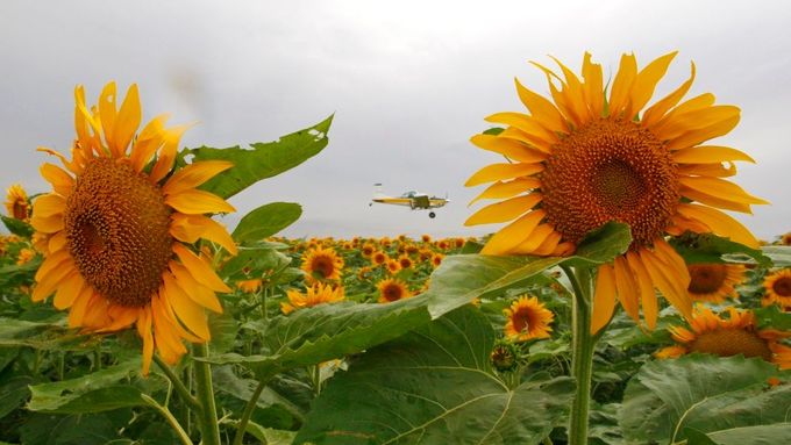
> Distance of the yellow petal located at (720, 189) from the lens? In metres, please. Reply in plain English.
The camera sees the yellow petal located at (720, 189) at a depth of 0.724 m.
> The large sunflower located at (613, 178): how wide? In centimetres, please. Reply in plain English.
Measured across, the large sunflower located at (613, 178) comes to 25.5 cm.
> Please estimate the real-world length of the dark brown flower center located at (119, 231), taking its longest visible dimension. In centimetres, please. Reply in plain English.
The span of the dark brown flower center located at (119, 231) along its longest direction is 13.8 cm.
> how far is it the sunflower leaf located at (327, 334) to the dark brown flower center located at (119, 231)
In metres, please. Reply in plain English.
Taking depth into account, the sunflower leaf located at (327, 334) and the dark brown flower center located at (119, 231) are 0.215 m apart.
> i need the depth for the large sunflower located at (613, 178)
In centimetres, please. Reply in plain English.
The large sunflower located at (613, 178) is at a depth of 73.3 cm.
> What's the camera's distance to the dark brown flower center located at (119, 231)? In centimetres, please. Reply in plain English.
In this image, the depth of the dark brown flower center located at (119, 231) is roughly 76.2 cm.
